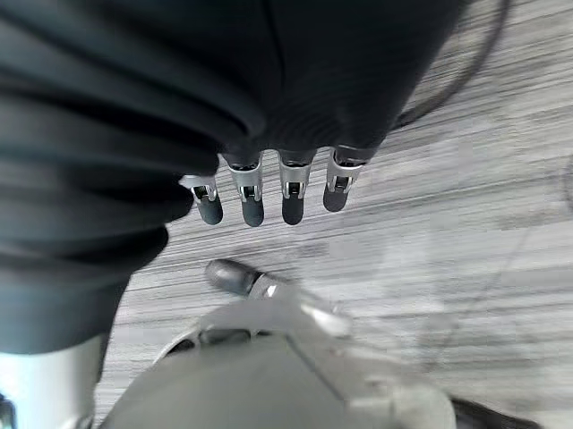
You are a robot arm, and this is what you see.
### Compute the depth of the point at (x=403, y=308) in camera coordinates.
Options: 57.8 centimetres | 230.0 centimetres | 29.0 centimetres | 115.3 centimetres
57.8 centimetres

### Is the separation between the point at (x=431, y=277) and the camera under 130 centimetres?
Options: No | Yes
Yes

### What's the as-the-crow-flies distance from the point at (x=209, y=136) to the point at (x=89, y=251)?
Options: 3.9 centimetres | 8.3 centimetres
3.9 centimetres

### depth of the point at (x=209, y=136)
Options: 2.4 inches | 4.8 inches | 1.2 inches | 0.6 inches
2.4 inches

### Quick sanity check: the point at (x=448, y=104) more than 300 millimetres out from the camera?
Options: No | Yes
Yes

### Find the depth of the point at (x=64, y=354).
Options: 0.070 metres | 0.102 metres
0.102 metres

